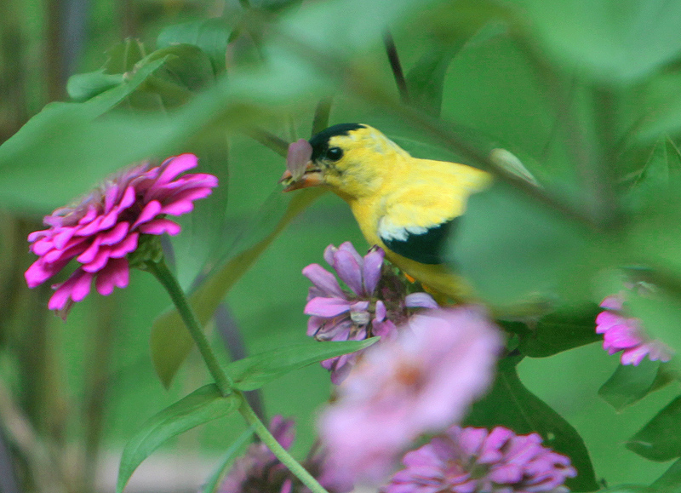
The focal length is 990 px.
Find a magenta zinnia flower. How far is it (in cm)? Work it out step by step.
Location: (113, 227)
Edges: (30, 287), (197, 161)
Size in the image = √((197 − 30)² + (287 − 161)²) = 209 px
Real size ≈ 5.1 cm
Depth = focal length × real size / size in the image = 990 × 5.1 / 209 = 24.2 cm
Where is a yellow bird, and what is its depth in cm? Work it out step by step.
Location: (391, 197)
Edges: (312, 137), (471, 289)
Size in the image = √((471 − 312)² + (289 − 137)²) = 220 px
Real size ≈ 7.4 cm
Depth = focal length × real size / size in the image = 990 × 7.4 / 220 = 33.3 cm
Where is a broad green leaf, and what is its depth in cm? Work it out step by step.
Location: (211, 296)
Edges: (153, 363), (315, 189)
Size in the image = √((315 − 153)² + (363 − 189)²) = 238 px
Real size ≈ 7.2 cm
Depth = focal length × real size / size in the image = 990 × 7.2 / 238 = 29.9 cm
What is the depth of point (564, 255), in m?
0.150
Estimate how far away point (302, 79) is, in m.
0.145
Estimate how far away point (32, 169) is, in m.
0.139
